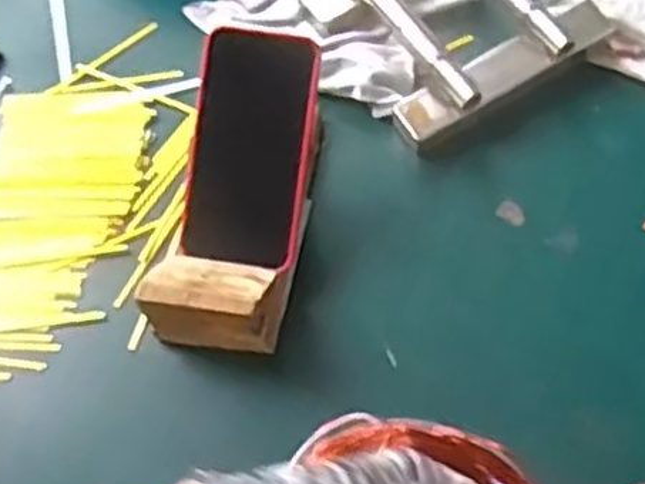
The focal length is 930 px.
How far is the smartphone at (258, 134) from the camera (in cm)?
64.3
